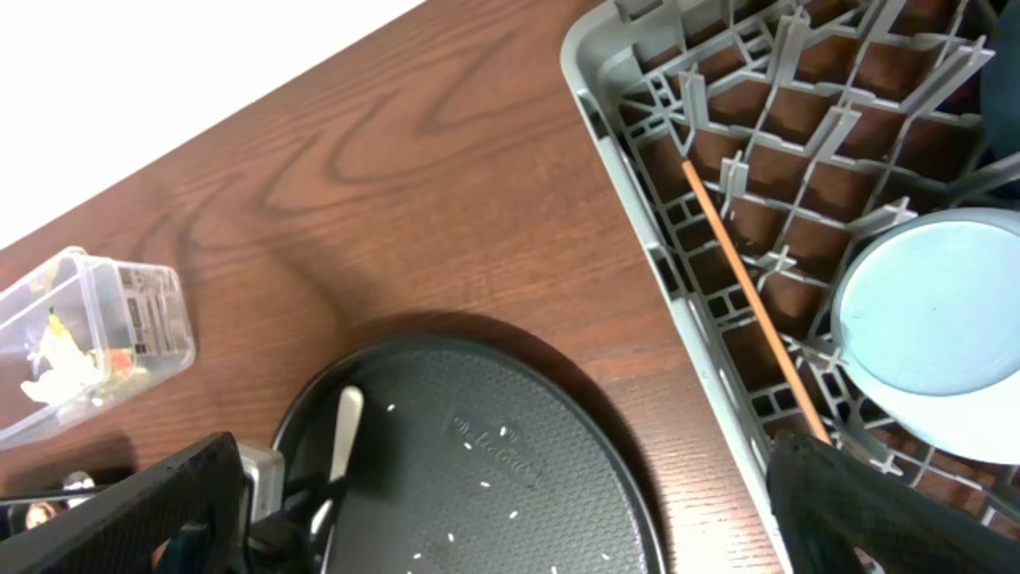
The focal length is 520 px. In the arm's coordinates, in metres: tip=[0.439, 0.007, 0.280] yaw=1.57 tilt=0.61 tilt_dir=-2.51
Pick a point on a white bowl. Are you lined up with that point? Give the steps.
White bowl: pixel (926, 305)
Where the gripper would land, going straight down: (665, 357)
Gap right in the picture ≈ 0.122 m
Gap up in the picture ≈ 0.035 m
Picture right, in the arm's axes = (cos(yaw), sin(yaw)) = (cos(1.57), sin(1.57)) = (0.001, 1.000)
Picture up, in the arm's axes = (-sin(yaw), cos(yaw)) = (-1.000, 0.001)
Move = gap right * picture right + gap up * picture up = 0.122 * (0.001, 1.000) + 0.035 * (-1.000, 0.001) = (-0.035, 0.122) m
New position = tip + move = (0.439, 0.007) + (-0.035, 0.122) = (0.404, 0.129) m
Length of the move = sqrt((-0.035)^2 + 0.122^2) = 0.127 m
Lined up (within 0.02 m)? 0.127 >= 0.02, so no
